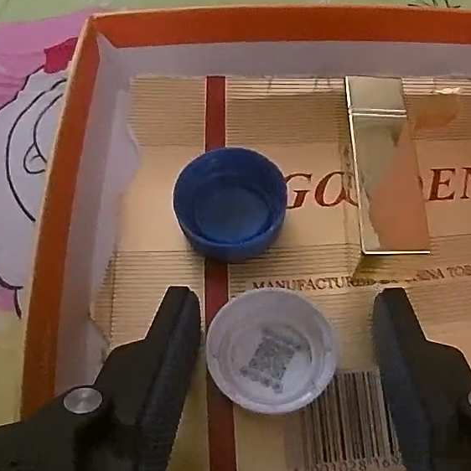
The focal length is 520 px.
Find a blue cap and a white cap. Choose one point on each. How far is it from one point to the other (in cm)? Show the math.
Blue cap: pixel (231, 195), depth ~ 13.8 cm
White cap: pixel (268, 344), depth ~ 12.2 cm
Offset across the image ~ 3.7 cm
Depth offset = 13.8 - 12.2 = 1.6 cm
Total distance = sqrt(offset across the image**2 + depth offset**2) = sqrt(3.7**2 + 1.6**2) = 4.0 cm
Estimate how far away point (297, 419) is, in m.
0.12
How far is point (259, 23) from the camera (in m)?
0.15
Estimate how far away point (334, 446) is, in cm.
11.1
